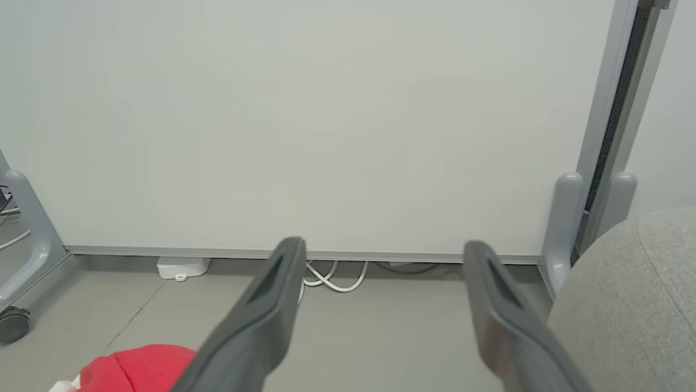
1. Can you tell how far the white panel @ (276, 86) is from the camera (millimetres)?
Roughly 605 mm.
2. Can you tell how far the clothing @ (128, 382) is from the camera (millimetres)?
Roughly 279 mm.
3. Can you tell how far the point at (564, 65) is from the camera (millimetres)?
Roughly 520 mm.
